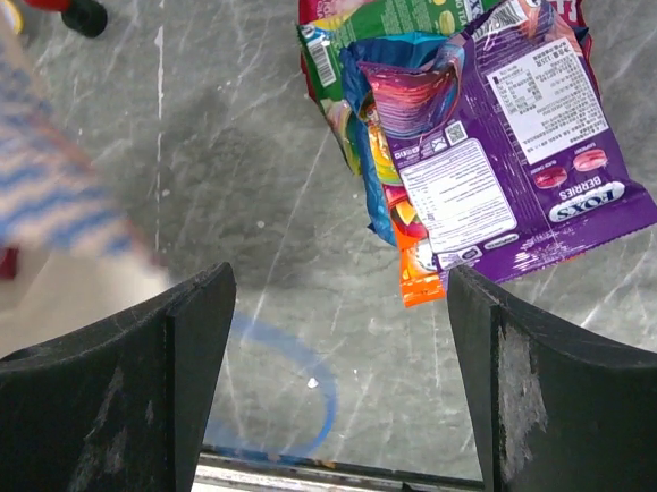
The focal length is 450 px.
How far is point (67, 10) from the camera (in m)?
0.447
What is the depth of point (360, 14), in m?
0.341
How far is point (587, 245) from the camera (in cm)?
27.2
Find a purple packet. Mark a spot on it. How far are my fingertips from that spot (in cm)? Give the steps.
Where the fingertips would meet: pixel (348, 267), depth ≈ 14.9 cm
Purple packet: pixel (506, 154), depth ≈ 26.9 cm
Ahead = object depth - fingertip depth = 26.9 - 14.9 = 12.0 cm
Right of the fingertips ≈ 9.3 cm
Down from the fingertips ≈ -5.4 cm
Total distance = sqrt(ahead^2 + right^2 + down^2) = sqrt(12.0^2 + 9.3^2 + (-5.4)^2) = 16.1 cm
